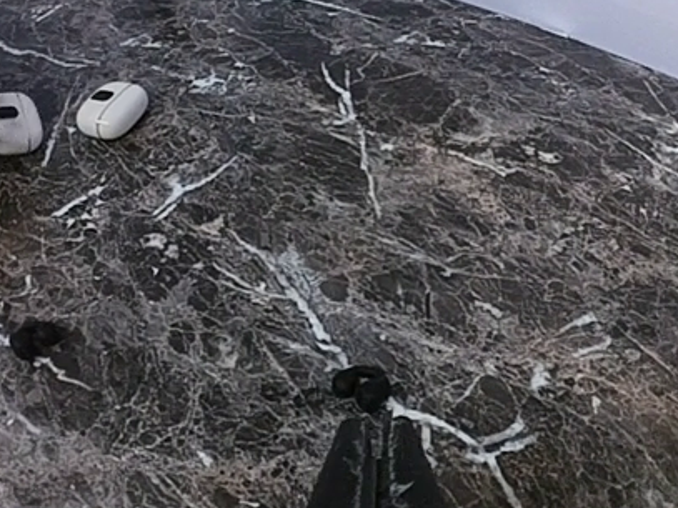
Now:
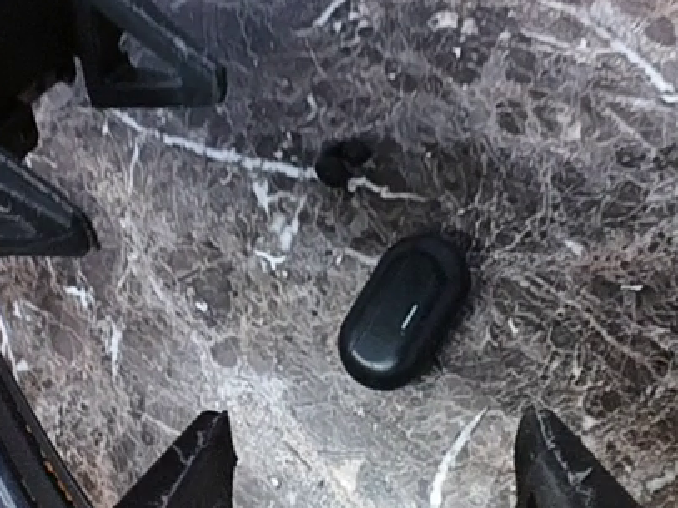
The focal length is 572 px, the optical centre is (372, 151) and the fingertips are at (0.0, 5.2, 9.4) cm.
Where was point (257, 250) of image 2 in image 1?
out of view
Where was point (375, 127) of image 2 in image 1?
[70, 317]
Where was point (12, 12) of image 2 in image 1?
out of view
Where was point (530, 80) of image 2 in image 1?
[206, 309]
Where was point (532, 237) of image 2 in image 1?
[170, 442]
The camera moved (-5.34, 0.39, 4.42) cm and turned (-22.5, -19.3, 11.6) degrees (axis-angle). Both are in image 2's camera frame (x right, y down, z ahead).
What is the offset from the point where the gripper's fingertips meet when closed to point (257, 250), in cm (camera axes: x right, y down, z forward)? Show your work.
Match in image 1: out of view, so can't triangulate
Depth ≈ 27.7 cm
Right of the camera ≈ -5.7 cm
Down from the camera ≈ 4.9 cm
From the fingertips = (right, down, depth) - fingertips = (-5.7, 4.9, 27.7) - (0.0, 5.2, 9.4) = (-5.7, -0.3, 18.3) cm
Between the fingers? no
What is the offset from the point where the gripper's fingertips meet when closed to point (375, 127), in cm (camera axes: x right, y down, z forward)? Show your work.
Match in image 1: (70, 317)
Lens distortion: too large to triangulate
Depth ≈ 28.1 cm
Right of the camera = (x - centre x) · depth / focal length = (375 - 372) · 28.1 / 572 = 0.1 cm
Down from the camera = (y - centre y) · depth / focal length = (127 - 151) · 28.1 / 572 = -1.2 cm
From the fingertips = (right, down, depth) - fingertips = (0.1, -1.2, 28.1) - (0.0, 5.2, 9.4) = (0.1, -6.4, 18.7) cm
Between the fingers? no
